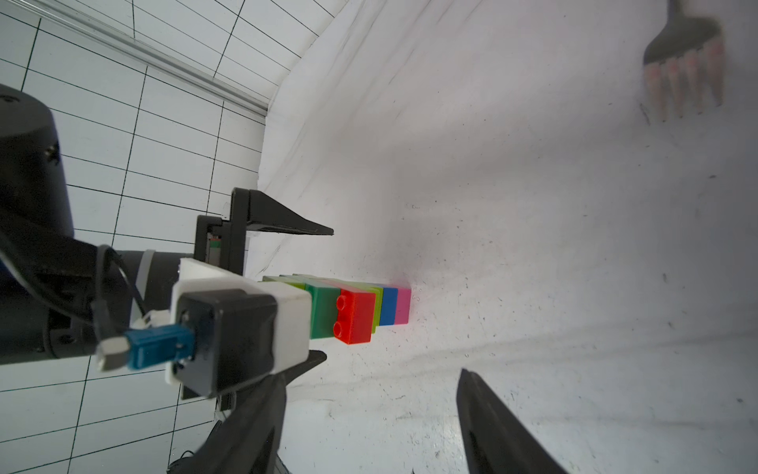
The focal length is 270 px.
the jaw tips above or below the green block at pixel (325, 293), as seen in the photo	Below.
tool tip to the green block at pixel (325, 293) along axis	0.08 meters.
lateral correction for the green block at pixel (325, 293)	Left 0.03 meters.
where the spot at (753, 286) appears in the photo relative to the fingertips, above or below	Above.
